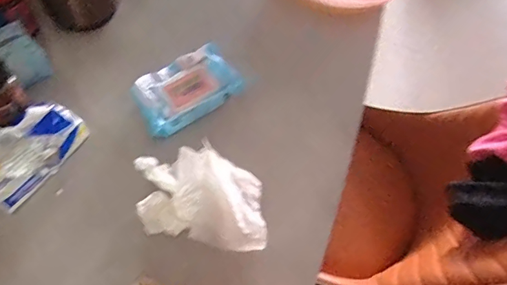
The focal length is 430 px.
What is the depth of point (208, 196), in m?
0.61
